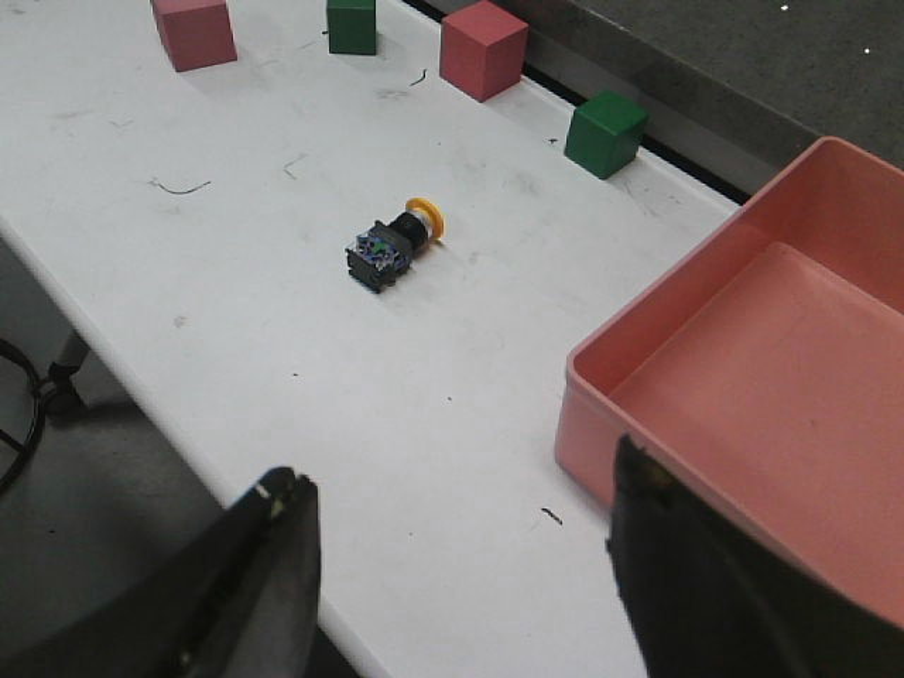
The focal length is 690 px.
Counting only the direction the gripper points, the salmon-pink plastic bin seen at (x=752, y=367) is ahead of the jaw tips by 36 centimetres.
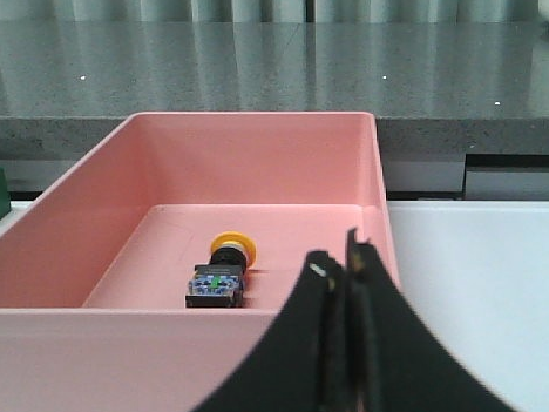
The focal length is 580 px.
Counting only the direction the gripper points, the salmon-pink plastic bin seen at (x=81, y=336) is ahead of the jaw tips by 14 centimetres.
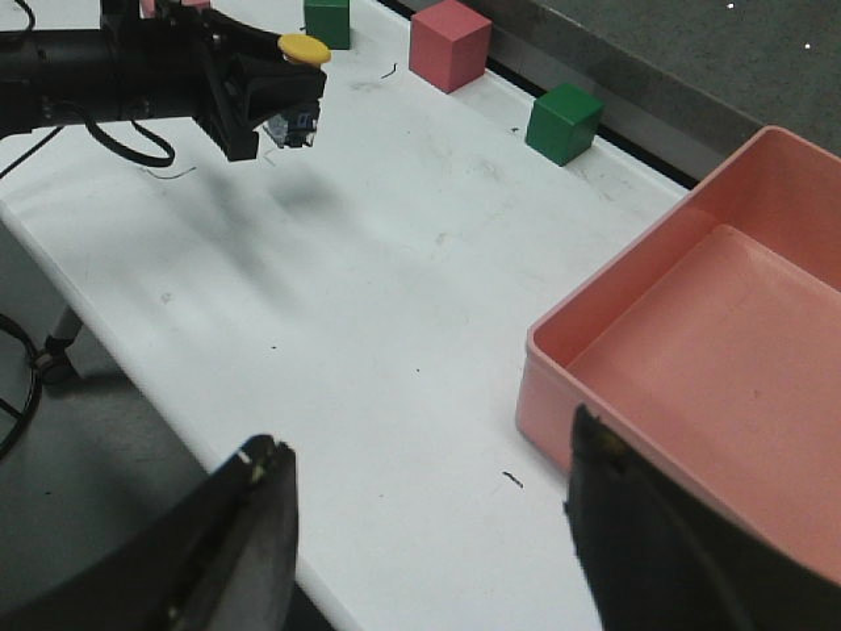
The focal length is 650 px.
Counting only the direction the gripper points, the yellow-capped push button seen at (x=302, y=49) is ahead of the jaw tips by 40 centimetres.
